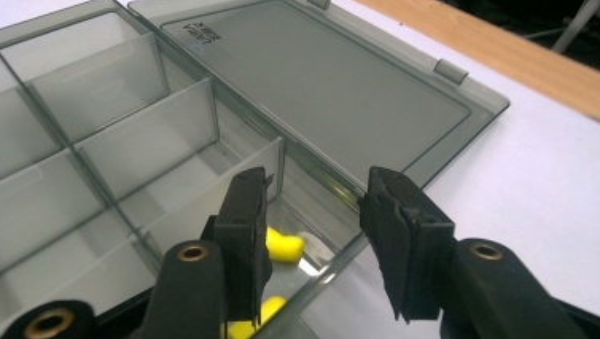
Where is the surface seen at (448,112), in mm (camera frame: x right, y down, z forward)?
(88, -34, 209)

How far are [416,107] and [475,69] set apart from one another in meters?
0.07

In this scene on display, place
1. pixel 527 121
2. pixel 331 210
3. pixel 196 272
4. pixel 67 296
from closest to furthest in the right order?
pixel 196 272
pixel 67 296
pixel 331 210
pixel 527 121

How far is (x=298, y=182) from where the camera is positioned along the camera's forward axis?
0.557 ft

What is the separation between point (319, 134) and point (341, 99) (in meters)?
0.03

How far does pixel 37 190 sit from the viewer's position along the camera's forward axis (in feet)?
0.41

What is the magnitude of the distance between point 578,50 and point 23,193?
1948mm

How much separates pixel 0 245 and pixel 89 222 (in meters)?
0.03

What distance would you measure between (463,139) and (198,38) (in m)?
0.17

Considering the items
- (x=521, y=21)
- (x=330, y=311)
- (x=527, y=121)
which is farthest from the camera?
(x=521, y=21)

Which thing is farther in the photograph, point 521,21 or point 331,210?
point 521,21

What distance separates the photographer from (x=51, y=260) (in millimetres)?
140

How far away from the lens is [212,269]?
62 mm

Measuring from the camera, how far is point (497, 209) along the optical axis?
17.5 centimetres

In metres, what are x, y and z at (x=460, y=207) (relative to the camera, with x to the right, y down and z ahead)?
(0.080, 0.019, 0.174)

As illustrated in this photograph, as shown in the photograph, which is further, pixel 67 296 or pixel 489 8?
pixel 489 8

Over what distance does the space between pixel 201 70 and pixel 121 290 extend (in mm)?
99

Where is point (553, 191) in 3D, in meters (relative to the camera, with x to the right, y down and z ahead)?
(0.132, 0.012, 0.184)

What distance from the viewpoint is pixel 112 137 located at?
0.14 meters

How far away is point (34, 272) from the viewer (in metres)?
0.14

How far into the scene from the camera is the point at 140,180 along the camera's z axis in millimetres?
163

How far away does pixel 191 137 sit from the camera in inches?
6.70

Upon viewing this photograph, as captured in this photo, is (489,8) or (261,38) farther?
(489,8)
